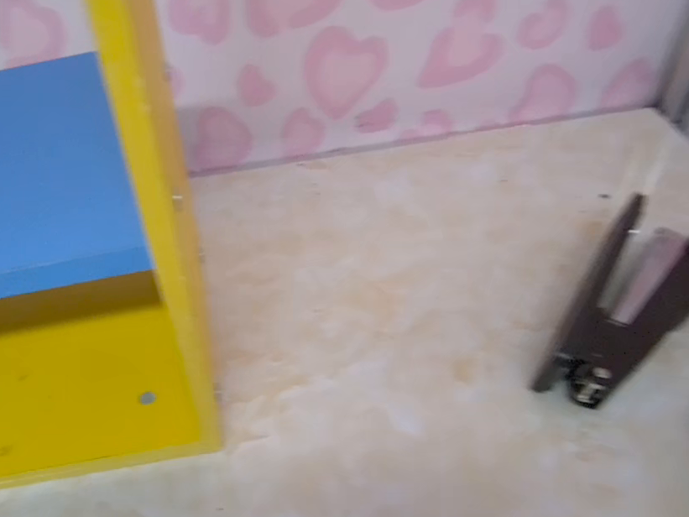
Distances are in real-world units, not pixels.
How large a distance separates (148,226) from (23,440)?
0.180 m

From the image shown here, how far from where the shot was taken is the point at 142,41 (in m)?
0.195

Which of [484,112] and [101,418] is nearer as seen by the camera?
[101,418]

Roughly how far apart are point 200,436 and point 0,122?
0.200m

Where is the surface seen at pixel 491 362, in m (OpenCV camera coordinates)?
(0.085, 0.062, 0.367)

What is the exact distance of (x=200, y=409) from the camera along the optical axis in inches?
10.96

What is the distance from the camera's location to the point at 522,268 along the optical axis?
431mm

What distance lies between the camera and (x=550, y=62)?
58.3cm

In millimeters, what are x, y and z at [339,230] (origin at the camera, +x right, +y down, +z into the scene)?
(-8, -18, 461)

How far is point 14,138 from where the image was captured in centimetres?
28.2

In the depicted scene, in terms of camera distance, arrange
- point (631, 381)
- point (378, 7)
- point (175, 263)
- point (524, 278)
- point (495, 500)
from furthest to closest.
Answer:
point (378, 7), point (524, 278), point (631, 381), point (495, 500), point (175, 263)

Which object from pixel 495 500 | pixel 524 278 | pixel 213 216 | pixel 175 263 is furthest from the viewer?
pixel 213 216

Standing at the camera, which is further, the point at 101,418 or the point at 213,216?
the point at 213,216

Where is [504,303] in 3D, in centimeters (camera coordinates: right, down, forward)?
(10.1, 3.1, 40.5)

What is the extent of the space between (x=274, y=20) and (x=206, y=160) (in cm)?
13.2

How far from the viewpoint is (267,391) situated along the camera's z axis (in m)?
0.343

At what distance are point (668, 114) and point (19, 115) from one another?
56.1 centimetres

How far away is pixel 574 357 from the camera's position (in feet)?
1.089

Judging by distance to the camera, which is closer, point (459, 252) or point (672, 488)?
point (672, 488)

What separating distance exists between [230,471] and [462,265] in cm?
22.0

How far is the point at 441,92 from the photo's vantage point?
22.62 inches

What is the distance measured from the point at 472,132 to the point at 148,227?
0.447m

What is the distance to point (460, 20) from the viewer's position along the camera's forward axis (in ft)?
1.767
